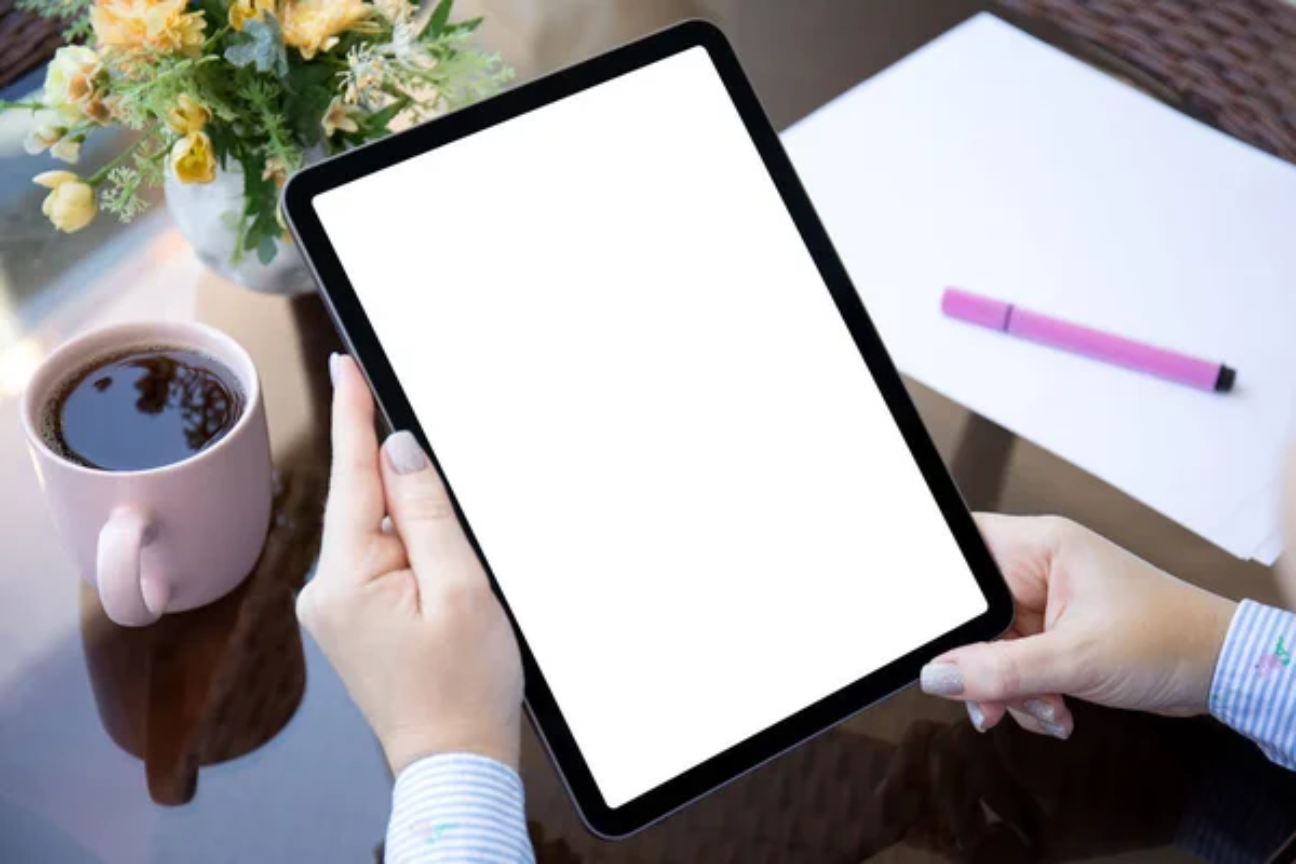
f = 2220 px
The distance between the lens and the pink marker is 0.981 m.
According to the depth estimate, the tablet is 0.817 m from the camera.
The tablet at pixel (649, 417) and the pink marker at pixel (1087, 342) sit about 0.256 m from each other.
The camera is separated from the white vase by 0.924 m.
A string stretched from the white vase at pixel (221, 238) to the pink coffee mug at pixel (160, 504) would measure 0.157 m.
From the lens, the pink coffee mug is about 0.808 m away.
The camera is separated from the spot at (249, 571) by 0.874 m.
